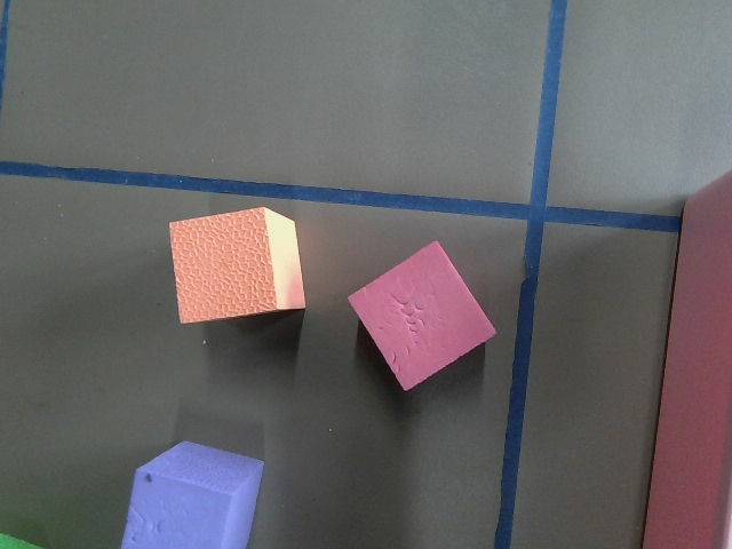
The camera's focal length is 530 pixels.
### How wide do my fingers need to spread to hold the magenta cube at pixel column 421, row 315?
59 millimetres

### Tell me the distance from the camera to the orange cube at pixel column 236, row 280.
303 millimetres

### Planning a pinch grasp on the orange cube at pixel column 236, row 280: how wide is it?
80 millimetres

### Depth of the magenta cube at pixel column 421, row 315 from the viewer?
292 millimetres

